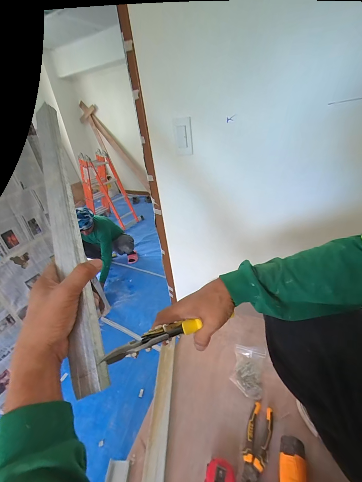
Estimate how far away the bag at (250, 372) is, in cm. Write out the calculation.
Edge pixels: (256, 347), (249, 399)
True span: about 16.3 cm
Span in the image = sqrt((256 - 249)^2 + (399 - 347)^2) = 52 px
Focal length: about 220 px
Distance = focal length * true span / span in the image = 220 * 16.3 / 52 = 69.0 cm
